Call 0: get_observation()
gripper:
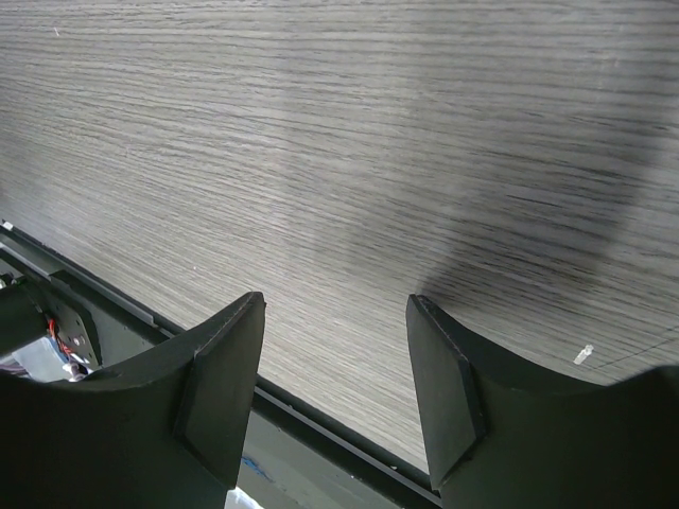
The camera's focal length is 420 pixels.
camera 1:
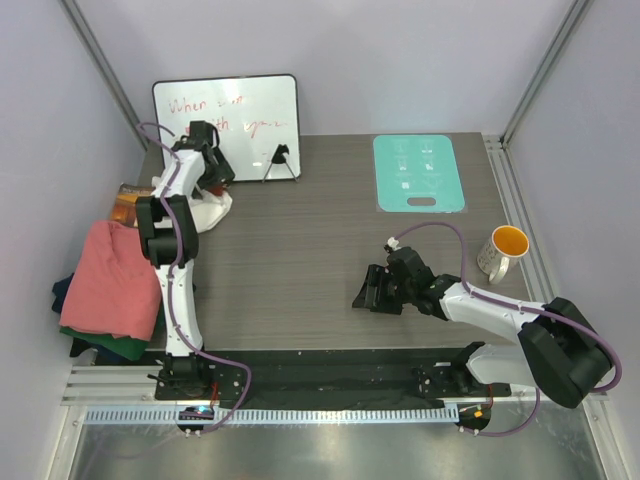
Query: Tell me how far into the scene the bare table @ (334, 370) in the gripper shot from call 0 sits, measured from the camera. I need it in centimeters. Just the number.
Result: 19.9
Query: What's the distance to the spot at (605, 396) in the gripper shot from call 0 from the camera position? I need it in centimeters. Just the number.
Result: 4.3
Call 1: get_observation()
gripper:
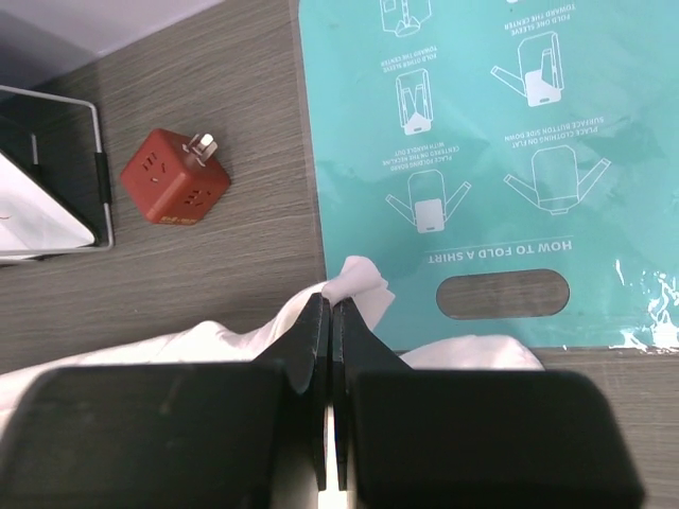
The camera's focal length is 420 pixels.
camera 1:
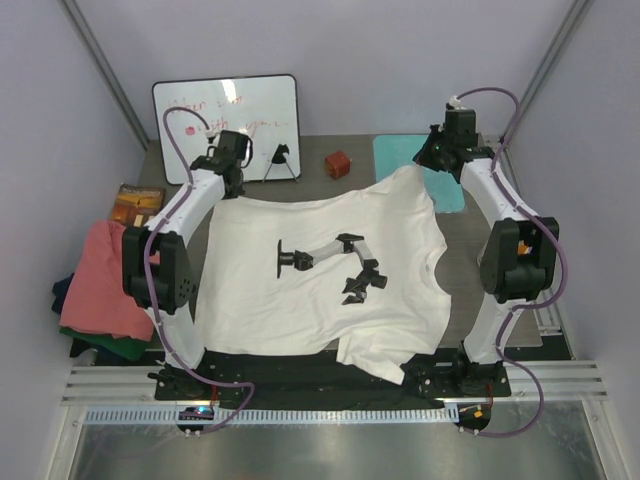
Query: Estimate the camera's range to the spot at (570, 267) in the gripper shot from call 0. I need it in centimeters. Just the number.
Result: 11.6
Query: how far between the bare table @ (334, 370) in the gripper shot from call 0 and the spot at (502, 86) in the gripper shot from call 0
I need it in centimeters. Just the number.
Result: 14.2
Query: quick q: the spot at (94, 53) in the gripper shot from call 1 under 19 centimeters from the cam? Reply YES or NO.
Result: NO
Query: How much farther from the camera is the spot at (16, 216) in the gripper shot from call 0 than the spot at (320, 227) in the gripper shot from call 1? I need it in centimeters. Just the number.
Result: 6.0
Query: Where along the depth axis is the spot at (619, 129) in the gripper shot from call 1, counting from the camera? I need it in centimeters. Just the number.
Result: 24.7
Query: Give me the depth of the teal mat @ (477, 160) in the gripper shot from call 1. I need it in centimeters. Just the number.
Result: 28.0
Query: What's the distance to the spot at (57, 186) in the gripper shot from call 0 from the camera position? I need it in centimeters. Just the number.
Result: 30.3
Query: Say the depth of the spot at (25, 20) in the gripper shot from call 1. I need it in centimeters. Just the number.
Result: 36.0
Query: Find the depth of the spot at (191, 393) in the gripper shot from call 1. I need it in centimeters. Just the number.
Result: 3.4
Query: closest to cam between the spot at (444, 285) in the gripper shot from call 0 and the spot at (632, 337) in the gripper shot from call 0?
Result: spot at (632, 337) in the gripper shot from call 0
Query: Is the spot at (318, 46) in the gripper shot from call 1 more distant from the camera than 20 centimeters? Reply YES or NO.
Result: YES
